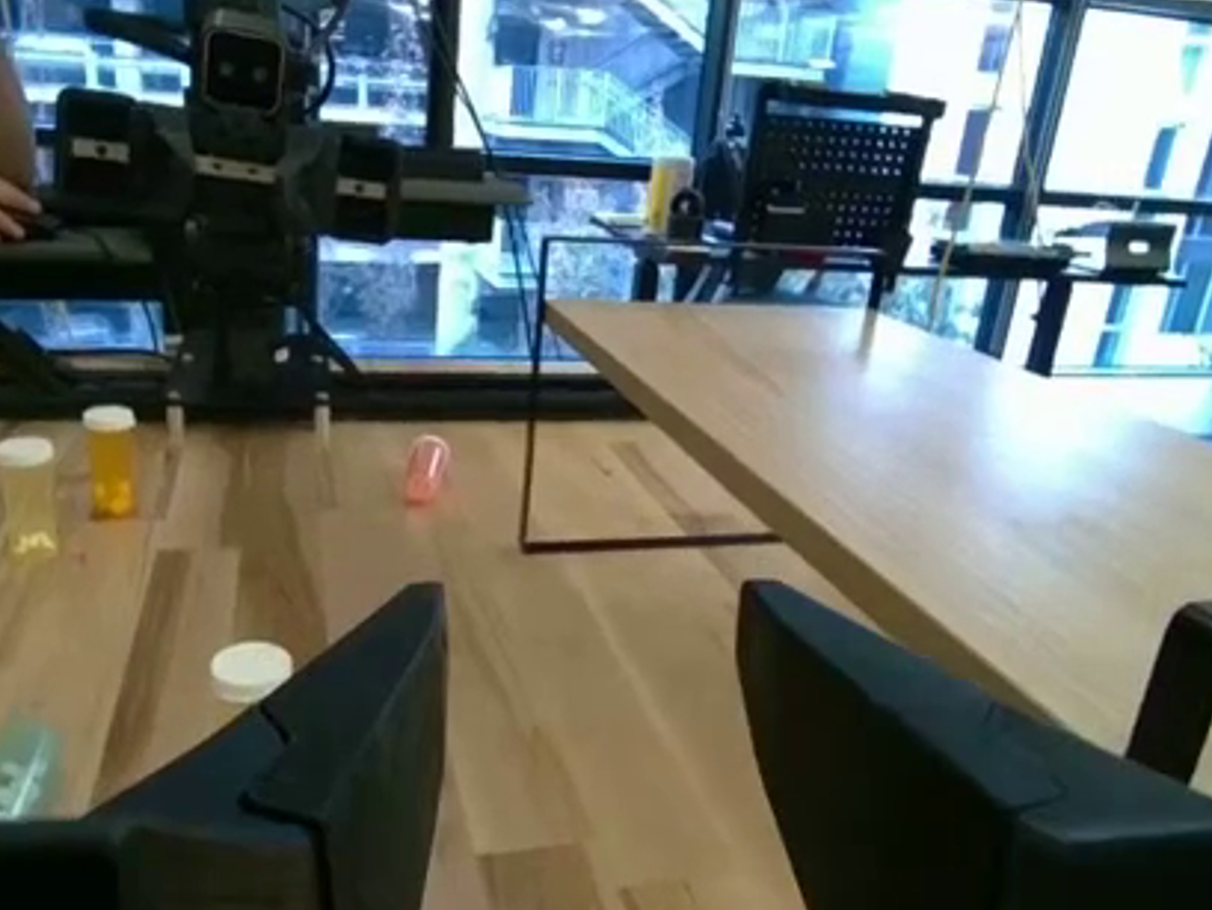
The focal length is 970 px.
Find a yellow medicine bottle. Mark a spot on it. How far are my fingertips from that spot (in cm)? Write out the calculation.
Where the fingertips would meet: at (611, 620), depth ≈ 10.9 cm
Yellow medicine bottle: at (114, 419), depth ≈ 56.0 cm
Ahead = object depth − fingertip depth = 56.0 − 10.9 = 45.1 cm
Right of the fingertips ≈ -24.6 cm
Down from the fingertips ≈ -4.0 cm
Total distance = √(ahead² + right² + down²) = √(45.1² + (-24.6)² + (-4.0)²) = 51.5 cm
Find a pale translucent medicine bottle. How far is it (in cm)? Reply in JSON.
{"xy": [28, 455], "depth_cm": 48.7}
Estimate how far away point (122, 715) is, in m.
0.388
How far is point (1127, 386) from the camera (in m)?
4.011
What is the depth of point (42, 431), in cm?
68.7
